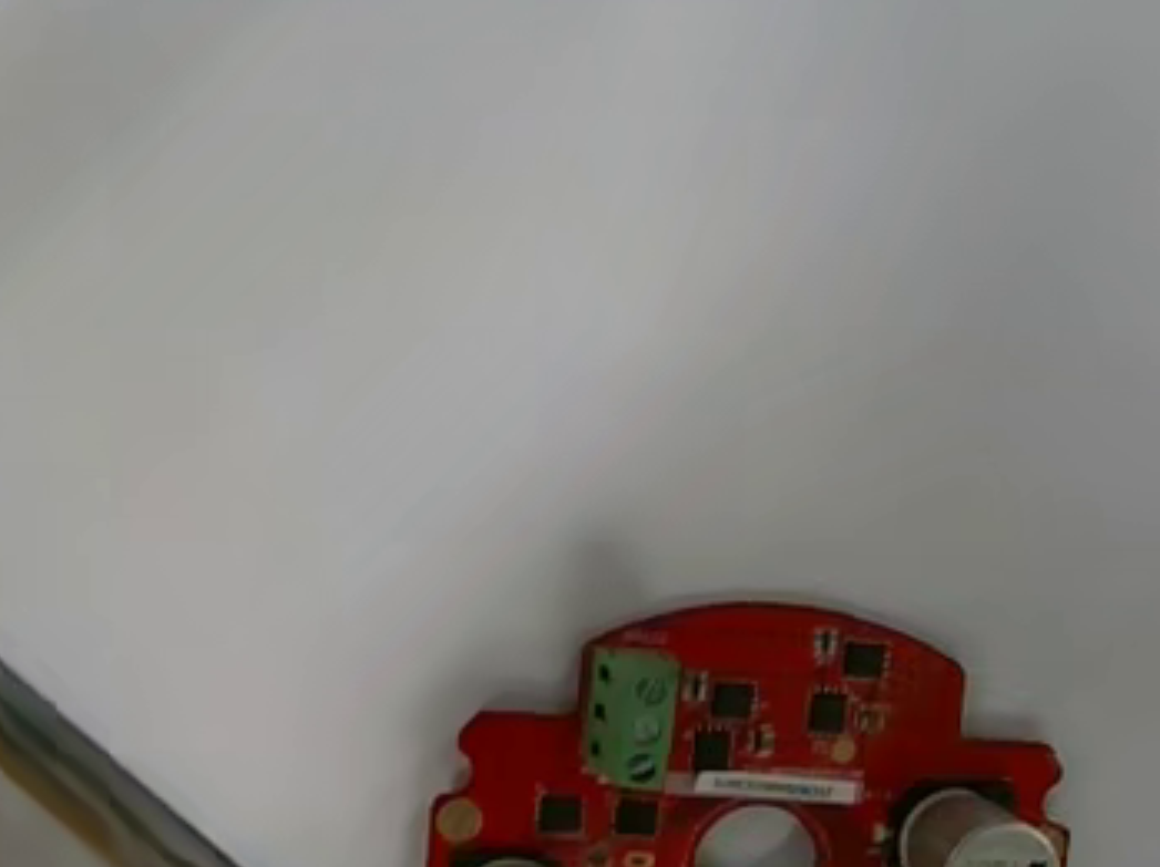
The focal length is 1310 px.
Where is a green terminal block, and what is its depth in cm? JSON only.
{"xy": [629, 722], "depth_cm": 17.5}
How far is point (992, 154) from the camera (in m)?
0.17
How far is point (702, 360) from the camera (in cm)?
17.1
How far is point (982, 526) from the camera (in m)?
0.18
